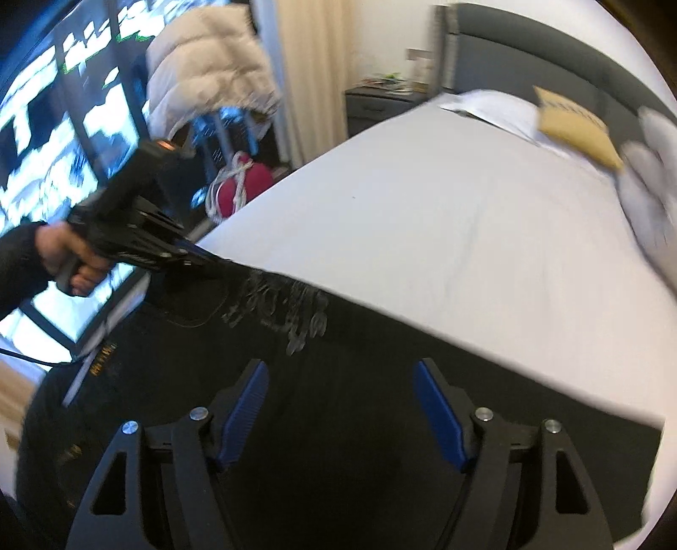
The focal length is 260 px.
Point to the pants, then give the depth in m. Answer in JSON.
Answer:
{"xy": [381, 380], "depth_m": 0.210}

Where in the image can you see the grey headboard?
(528,46)

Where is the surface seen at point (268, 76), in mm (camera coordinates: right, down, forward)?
(-256, -797, 689)

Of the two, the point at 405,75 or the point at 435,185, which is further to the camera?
the point at 405,75

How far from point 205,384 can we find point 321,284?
0.171 m

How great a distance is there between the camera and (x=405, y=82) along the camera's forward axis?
1.143 metres

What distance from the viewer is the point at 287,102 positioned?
3.659ft

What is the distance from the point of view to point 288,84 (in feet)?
3.403

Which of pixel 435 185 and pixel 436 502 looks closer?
pixel 436 502

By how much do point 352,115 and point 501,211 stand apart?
141.0cm

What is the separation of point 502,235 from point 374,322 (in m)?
0.260

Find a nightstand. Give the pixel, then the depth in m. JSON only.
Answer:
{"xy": [376, 101], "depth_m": 1.204}

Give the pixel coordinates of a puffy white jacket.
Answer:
(207,71)

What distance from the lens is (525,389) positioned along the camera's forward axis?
181mm

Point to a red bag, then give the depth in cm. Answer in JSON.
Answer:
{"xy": [245, 186], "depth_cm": 103.4}

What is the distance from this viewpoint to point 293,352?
0.237 metres

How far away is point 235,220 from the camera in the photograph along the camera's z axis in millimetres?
408

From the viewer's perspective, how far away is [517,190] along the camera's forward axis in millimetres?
410

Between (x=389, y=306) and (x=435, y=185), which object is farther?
(x=435, y=185)

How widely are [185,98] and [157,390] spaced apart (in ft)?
3.043

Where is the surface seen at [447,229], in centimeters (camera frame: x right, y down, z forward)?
(15.9, -9.1, 34.5)

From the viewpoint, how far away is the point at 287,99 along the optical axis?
3.611 feet
